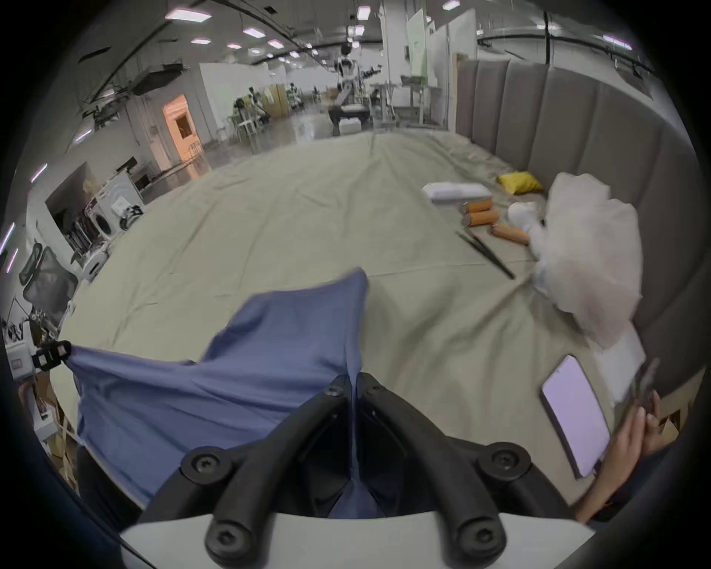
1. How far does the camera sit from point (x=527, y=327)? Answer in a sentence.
It's about 0.200 metres away.
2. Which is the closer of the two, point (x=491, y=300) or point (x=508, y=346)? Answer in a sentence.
It's point (x=508, y=346).
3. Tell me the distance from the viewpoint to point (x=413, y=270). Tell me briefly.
Close to 0.269 metres.
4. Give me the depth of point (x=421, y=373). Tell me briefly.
About 0.192 metres from the camera.
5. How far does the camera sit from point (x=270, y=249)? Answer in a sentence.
It's about 0.324 metres away.
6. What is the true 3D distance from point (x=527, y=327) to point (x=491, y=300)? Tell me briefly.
Straight line: 0.061 metres.
